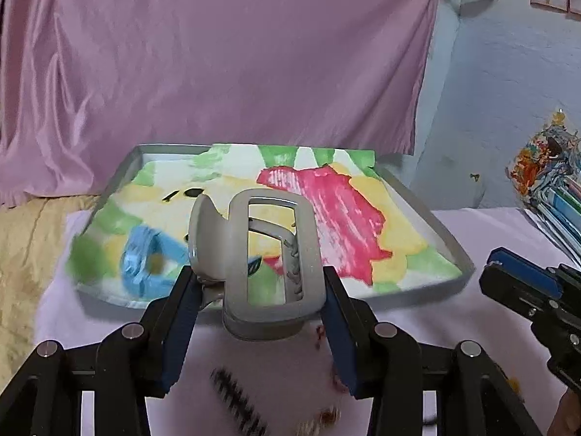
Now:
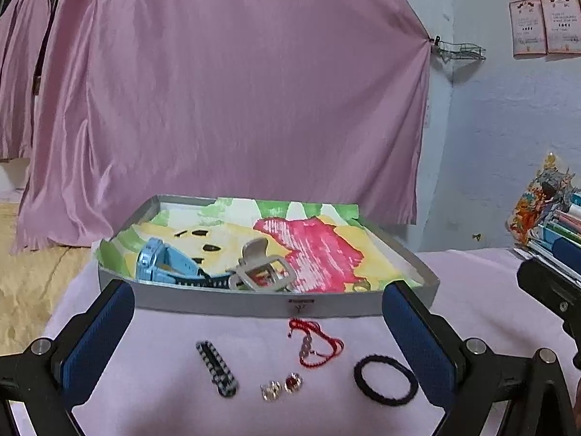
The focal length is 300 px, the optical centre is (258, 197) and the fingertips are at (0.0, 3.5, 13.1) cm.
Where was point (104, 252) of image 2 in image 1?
[79, 252]
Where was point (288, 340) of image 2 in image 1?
[316, 353]
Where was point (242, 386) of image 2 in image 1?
[270, 426]
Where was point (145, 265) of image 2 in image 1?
[131, 272]
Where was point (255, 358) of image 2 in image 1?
[281, 382]
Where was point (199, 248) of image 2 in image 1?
[194, 217]
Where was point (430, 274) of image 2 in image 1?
[461, 251]
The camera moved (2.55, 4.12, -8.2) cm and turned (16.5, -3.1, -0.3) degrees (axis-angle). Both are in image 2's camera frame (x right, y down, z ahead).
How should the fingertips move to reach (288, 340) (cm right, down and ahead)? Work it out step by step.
Match in image 1: (316, 353)
Lens distortion: noticeable, but triangulation still works here
Without the rotation = (316, 353) rotated by (-16.5, 3.1, 0.3) degrees = (348, 491)
Shift in y = 491 - 340 = 151 px
Pixels from centre = 491 - 197 = 294 px
Depth = (focal length * move down - pixels from centre * move ahead) / shift = (300 * 4.12 - 294 * (-8.2)) / 151 = (1236 - (-2410.8)) / 151 = 3646.8 / 151 = 24.2 cm
Right of the camera: about 2.6 cm
Down from the camera: about 12.6 cm
Offset = (right, down, depth) - fingertips = (2.6, 12.6, 24.2) - (0.0, 3.5, 13.1) = (2.6, 9.1, 11.1) cm
Would the fingertips close on that exact spot? no
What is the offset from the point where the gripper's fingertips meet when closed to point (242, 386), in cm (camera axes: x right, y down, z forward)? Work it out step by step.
Match in image 1: (270, 426)
Lens distortion: too large to triangulate
Depth: about 18.0 cm
Right of the camera: about -1.2 cm
Down from the camera: about 13.2 cm
Offset = (right, down, depth) - fingertips = (-1.2, 13.2, 18.0) - (0.0, 3.5, 13.1) = (-1.2, 9.7, 4.9) cm
Would the fingertips close on that exact spot? no
